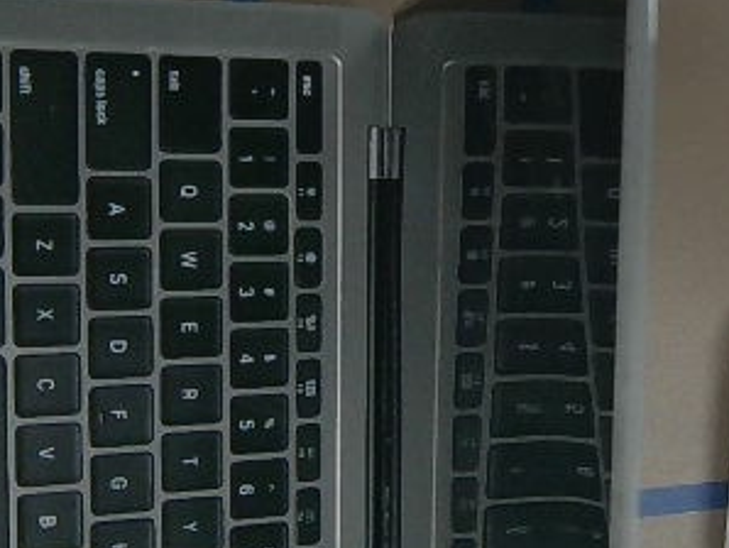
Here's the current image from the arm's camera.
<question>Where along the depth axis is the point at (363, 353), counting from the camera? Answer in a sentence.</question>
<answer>The z-distance from the camera to the point at (363, 353) is 34.0 cm.</answer>
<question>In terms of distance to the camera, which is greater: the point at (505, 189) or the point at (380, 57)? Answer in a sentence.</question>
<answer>For the point at (505, 189) versus the point at (380, 57), the deeper object is the point at (380, 57).</answer>
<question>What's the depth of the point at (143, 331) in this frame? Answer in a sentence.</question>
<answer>The camera sees the point at (143, 331) at a depth of 32.7 cm.</answer>
